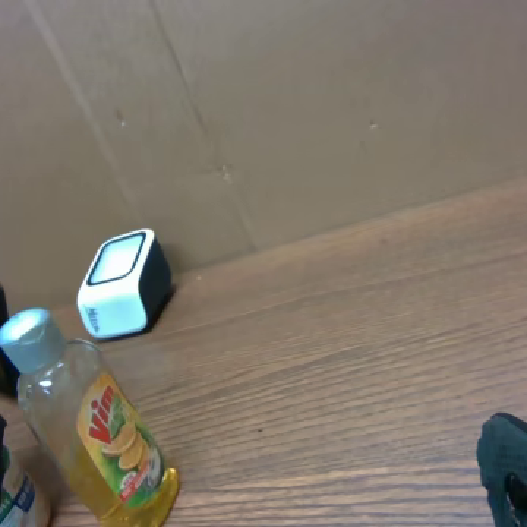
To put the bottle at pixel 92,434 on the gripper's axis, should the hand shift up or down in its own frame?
Down

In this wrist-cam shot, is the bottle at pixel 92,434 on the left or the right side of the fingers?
Left

